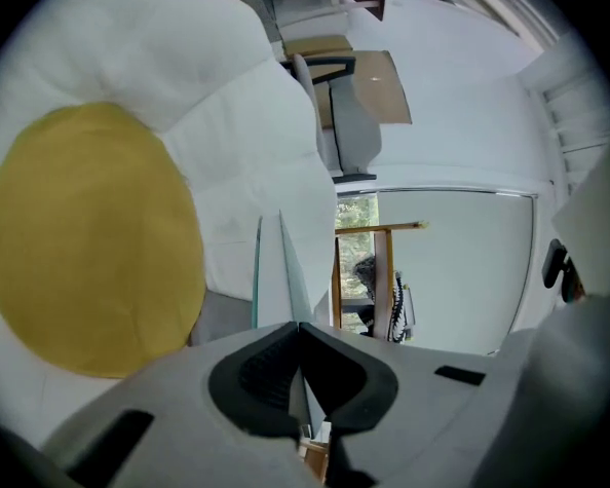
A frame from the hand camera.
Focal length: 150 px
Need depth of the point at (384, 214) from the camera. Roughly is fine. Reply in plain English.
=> From the viewpoint of this photo, the point at (384, 214) is 105 centimetres away.
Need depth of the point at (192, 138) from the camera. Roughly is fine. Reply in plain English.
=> From the viewpoint of this photo, the point at (192, 138) is 22 centimetres away.
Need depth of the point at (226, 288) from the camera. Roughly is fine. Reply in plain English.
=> From the viewpoint of this photo, the point at (226, 288) is 35 centimetres away.
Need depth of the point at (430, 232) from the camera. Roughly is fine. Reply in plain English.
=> From the viewpoint of this photo, the point at (430, 232) is 99 centimetres away.
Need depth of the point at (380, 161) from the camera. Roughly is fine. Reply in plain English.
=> From the viewpoint of this photo, the point at (380, 161) is 82 centimetres away.
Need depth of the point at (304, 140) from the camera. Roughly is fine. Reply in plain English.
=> From the viewpoint of this photo, the point at (304, 140) is 35 centimetres away.
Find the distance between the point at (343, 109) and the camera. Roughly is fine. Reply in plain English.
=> Along the camera's viewing axis, the point at (343, 109) is 66 centimetres out.
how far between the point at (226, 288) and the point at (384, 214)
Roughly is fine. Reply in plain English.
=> From the point at (226, 288) to the point at (384, 214) it is 109 centimetres.
